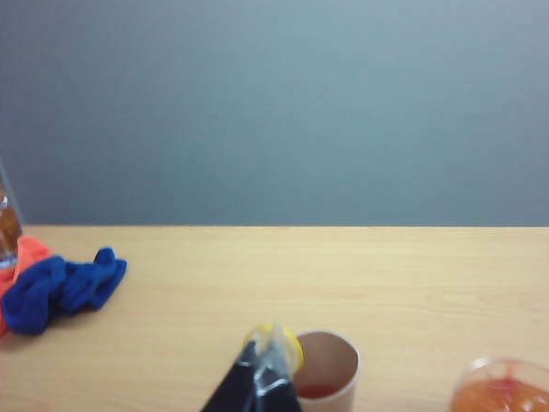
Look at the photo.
Query: how far is the paper cup at (333, 375) away from the gripper tips
Result: 327 mm.
Query: What's the approach-axis offset to the goblet at (517, 398) from the fingertips?
Result: 69 mm.
Query: Tell me the up/down offset of the goblet at (517, 398) relative to the end effector's line of sight in the wrist image.
Result: Down: 112 mm.
Query: Sideways, where's the goblet at (517, 398) compared to the fingertips?
Result: Right: 115 mm.
